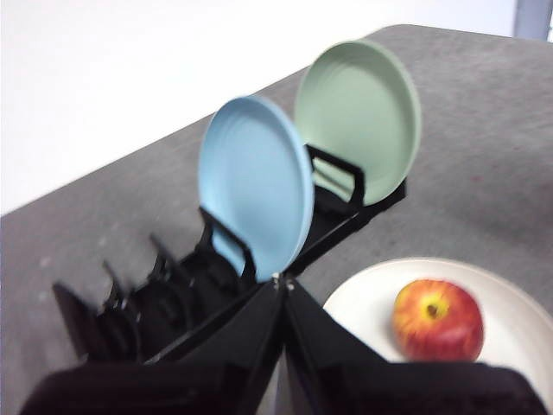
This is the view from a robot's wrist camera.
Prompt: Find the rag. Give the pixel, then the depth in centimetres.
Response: I don't see any rag in this image.

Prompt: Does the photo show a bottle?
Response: no

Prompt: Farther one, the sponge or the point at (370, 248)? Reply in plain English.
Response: No sponge in view, so I can't say.

